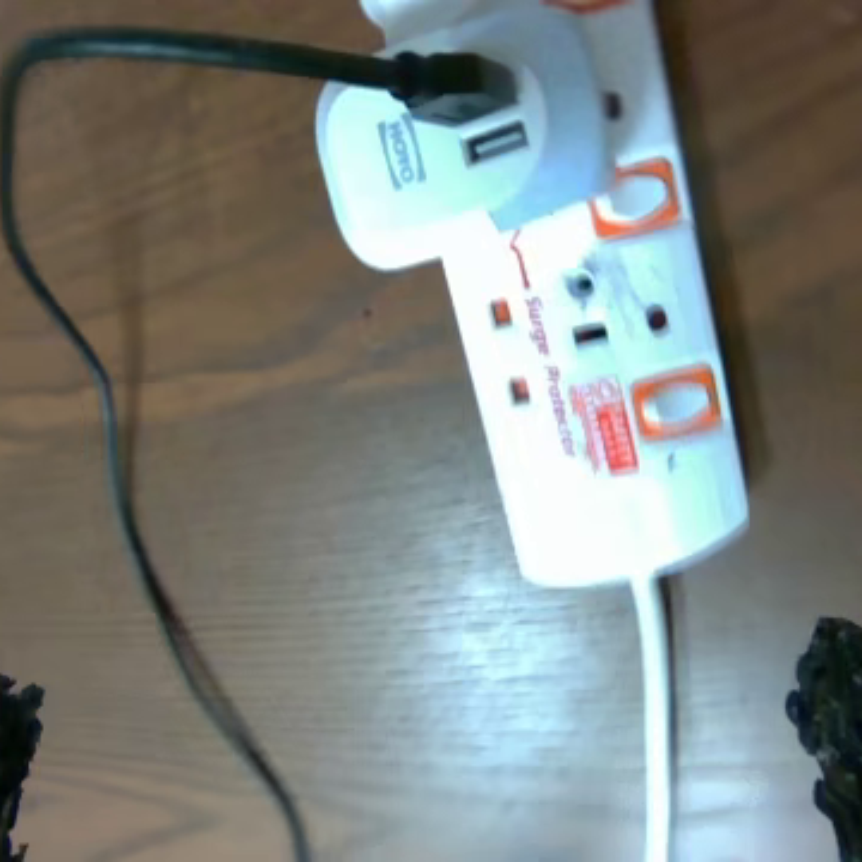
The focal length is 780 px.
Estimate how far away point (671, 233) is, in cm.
19.6
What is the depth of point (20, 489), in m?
0.343
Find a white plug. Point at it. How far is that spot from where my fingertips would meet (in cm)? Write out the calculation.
Where the fingertips would meet: pixel (376, 713), depth ≈ 9.5 cm
White plug: pixel (425, 178), depth ≈ 17.8 cm
Ahead = object depth − fingertip depth = 17.8 − 9.5 = 8.3 cm
Right of the fingertips ≈ 1.1 cm
Down from the fingertips ≈ -9.2 cm
Distance = √(ahead² + right² + down²) = √(8.3² + 1.1² + (-9.2)²) = 12.4 cm
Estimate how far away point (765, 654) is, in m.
0.236
